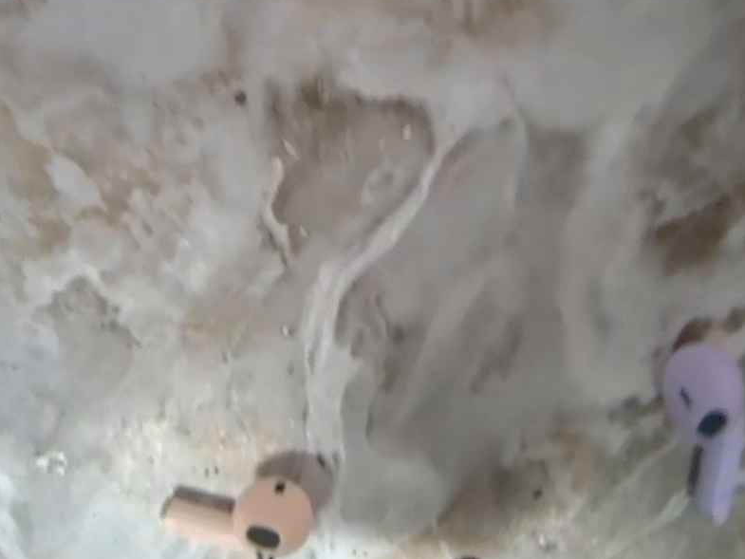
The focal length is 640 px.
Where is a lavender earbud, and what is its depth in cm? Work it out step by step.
Pixel: (703, 378)
Opposite edges: (700, 343), (712, 518)
Size in pixels = sqrt((712 - 700)^2 + (518 - 343)^2) = 175 px
Physical size ≈ 3.3 cm
Depth = focal length * physical size / size in pixels = 640 * 3.3 / 175 = 12.1 cm
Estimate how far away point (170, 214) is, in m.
0.13
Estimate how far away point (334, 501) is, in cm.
13.3
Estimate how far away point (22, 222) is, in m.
0.14
